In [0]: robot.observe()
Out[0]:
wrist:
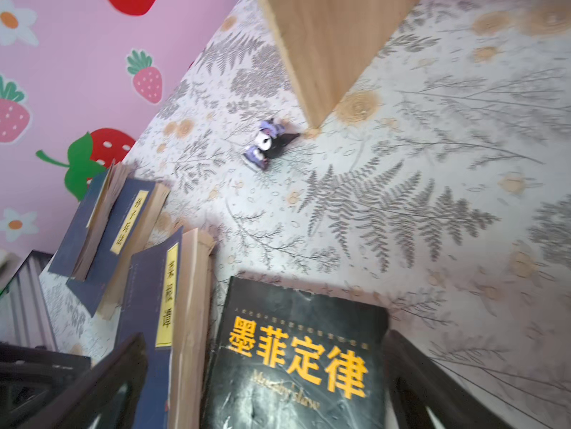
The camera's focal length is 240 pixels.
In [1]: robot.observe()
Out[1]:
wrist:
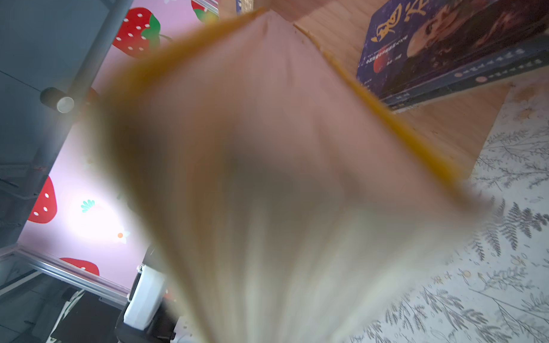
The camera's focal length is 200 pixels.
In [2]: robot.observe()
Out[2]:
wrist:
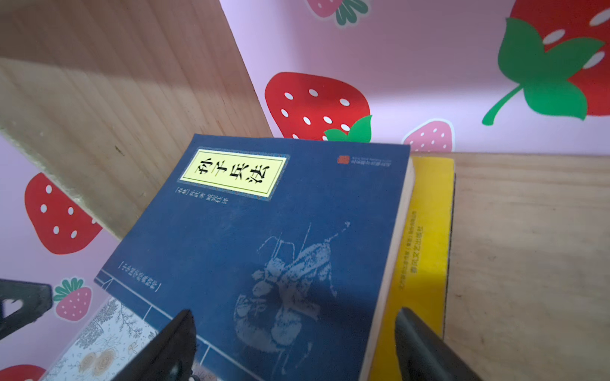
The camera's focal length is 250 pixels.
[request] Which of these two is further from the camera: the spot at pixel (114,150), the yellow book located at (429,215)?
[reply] Farther: the spot at pixel (114,150)
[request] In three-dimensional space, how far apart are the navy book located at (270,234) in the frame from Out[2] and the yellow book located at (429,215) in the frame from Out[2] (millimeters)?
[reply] They're about 91 mm apart.
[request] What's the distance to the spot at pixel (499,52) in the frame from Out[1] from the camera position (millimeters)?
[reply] I'd estimate 131 mm.
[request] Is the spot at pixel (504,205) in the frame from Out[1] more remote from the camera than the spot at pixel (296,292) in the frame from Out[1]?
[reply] Yes
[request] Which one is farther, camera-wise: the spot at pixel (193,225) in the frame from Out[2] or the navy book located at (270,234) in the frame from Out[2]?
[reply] The spot at pixel (193,225) in the frame from Out[2] is further.
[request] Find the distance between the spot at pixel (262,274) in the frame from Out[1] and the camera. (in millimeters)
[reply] Depth: 115 mm.
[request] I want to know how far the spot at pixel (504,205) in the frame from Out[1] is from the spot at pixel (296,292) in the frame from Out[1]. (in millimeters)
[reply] That's roughly 361 mm.
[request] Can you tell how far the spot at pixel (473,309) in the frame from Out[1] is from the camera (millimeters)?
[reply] Roughly 279 mm from the viewpoint.
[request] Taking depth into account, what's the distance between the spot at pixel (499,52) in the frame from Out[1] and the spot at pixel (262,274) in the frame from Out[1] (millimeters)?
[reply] Around 198 mm.
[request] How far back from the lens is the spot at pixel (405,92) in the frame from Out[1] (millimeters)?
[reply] It's roughly 204 mm from the lens.
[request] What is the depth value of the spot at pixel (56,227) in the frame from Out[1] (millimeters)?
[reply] About 687 mm from the camera.
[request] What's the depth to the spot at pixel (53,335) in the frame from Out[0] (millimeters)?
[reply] I'd say 334 mm.
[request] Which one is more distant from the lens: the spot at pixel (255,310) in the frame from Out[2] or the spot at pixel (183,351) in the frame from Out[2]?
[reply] It's the spot at pixel (255,310) in the frame from Out[2].
